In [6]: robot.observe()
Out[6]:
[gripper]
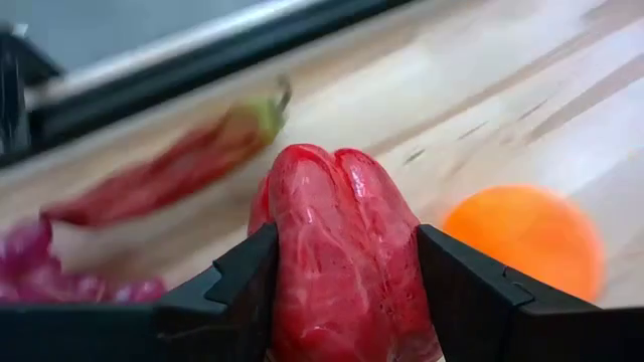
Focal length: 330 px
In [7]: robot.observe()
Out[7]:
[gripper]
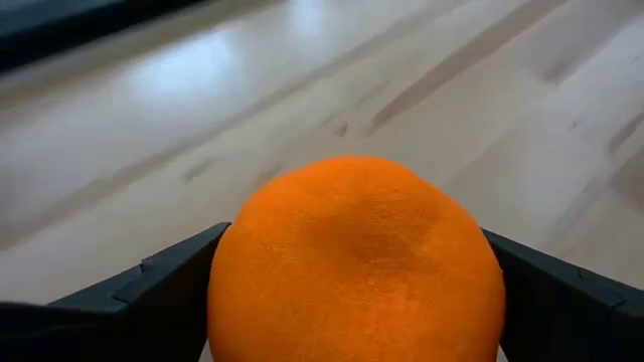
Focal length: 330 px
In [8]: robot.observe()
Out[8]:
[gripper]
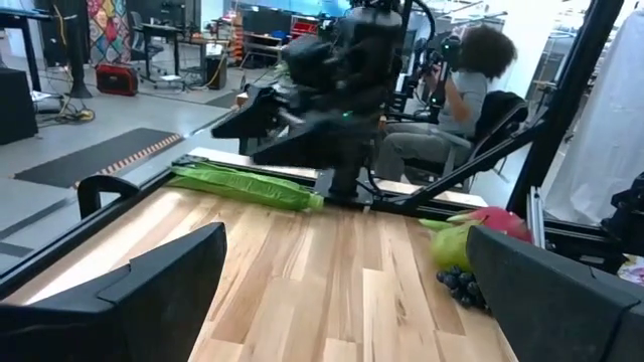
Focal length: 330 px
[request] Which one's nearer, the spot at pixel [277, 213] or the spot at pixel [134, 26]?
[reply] The spot at pixel [277, 213]
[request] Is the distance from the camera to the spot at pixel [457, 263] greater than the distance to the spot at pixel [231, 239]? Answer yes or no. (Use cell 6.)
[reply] No
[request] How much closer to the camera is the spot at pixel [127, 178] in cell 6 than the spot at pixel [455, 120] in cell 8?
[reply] 1.502 m
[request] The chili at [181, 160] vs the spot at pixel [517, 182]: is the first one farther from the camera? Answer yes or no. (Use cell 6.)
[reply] No
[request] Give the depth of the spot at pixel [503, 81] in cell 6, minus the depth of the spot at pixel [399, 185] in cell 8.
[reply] -0.529 m
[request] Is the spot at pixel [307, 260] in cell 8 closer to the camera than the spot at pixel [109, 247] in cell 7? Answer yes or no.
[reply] No
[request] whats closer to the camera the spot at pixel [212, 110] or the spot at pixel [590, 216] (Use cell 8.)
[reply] The spot at pixel [590, 216]
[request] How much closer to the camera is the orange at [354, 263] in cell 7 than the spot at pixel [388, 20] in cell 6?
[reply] 0.178 m
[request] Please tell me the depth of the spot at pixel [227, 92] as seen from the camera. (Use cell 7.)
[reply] 0.169 m
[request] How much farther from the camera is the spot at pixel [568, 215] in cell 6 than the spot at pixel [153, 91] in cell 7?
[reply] 0.055 m
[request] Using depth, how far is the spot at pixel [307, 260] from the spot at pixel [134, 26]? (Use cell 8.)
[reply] 5.800 m
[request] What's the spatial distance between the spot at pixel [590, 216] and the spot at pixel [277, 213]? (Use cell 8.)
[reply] 2.828 m
